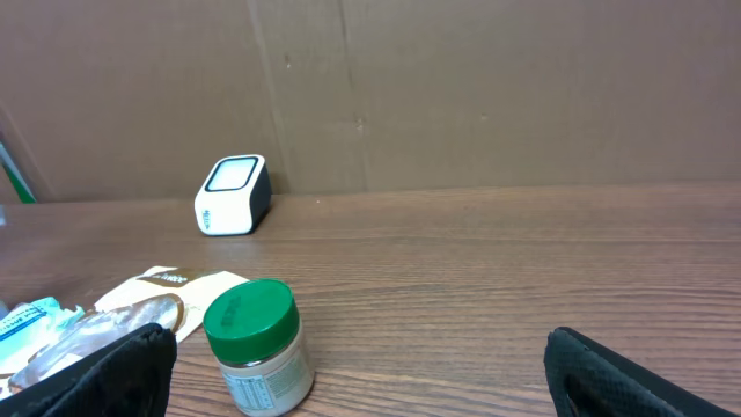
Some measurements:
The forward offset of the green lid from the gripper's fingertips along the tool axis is 13.4 cm.
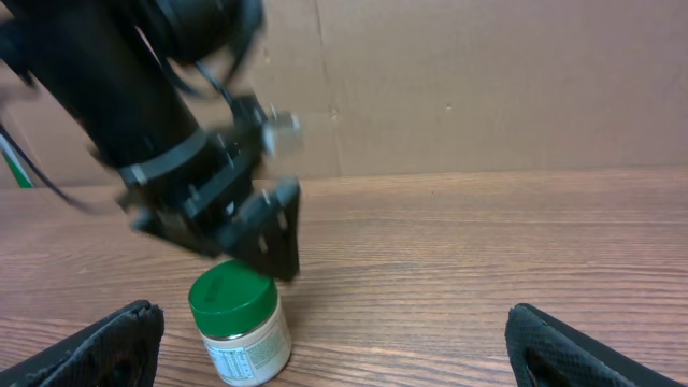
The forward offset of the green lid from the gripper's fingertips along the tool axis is 13.5 cm.
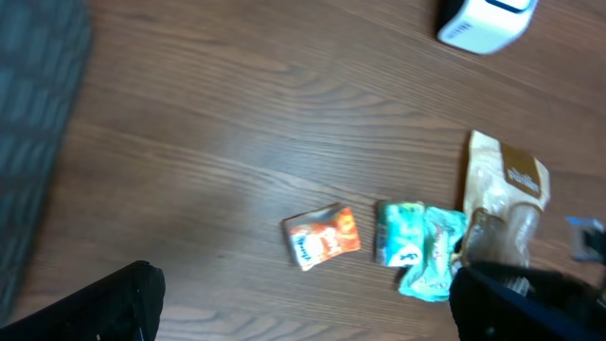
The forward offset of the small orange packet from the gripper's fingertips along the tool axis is 19.4 cm.
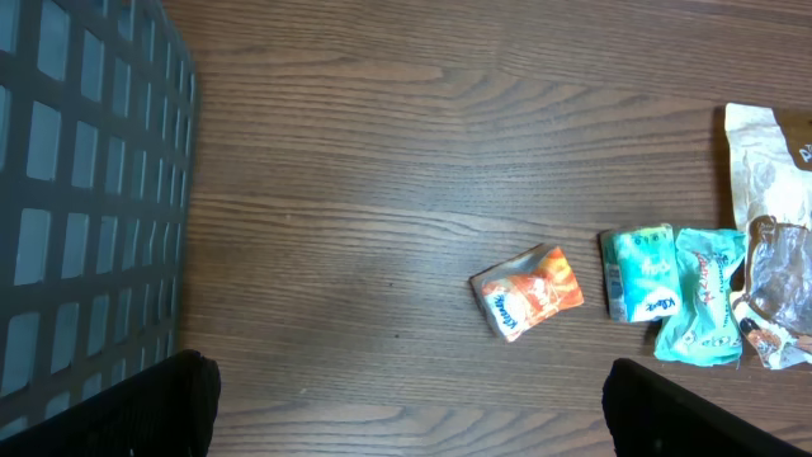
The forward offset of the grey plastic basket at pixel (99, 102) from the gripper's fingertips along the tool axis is 10.9 cm.
